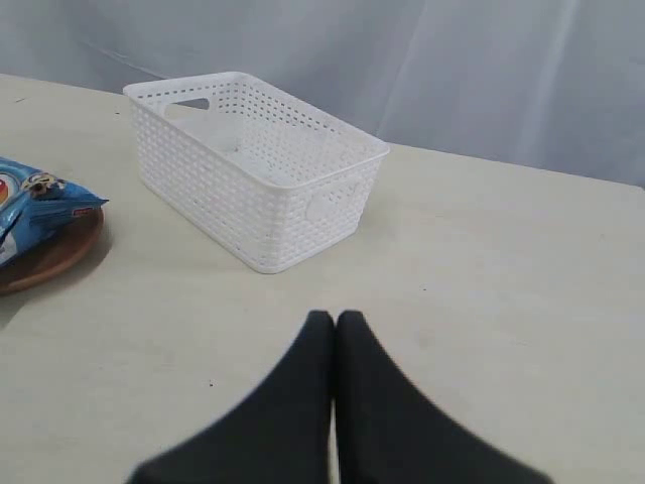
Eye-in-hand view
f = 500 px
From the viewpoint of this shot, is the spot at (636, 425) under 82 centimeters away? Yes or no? Yes
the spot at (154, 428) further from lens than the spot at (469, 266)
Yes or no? No
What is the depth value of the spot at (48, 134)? 54.7 centimeters
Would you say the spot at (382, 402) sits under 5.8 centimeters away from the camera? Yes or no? No
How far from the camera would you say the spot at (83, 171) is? 49.7 centimeters
